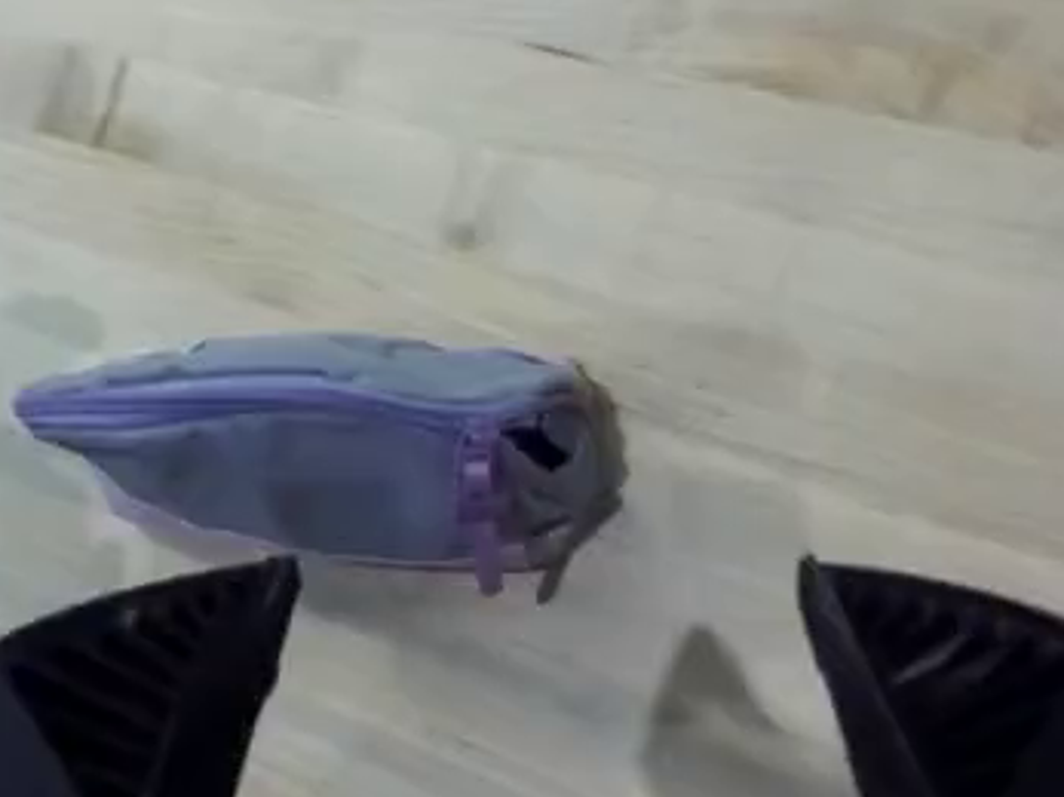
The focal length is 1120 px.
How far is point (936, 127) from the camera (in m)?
0.406
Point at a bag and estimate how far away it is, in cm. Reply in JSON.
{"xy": [357, 449], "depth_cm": 38.0}
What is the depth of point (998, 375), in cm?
38.7
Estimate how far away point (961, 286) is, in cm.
39.6
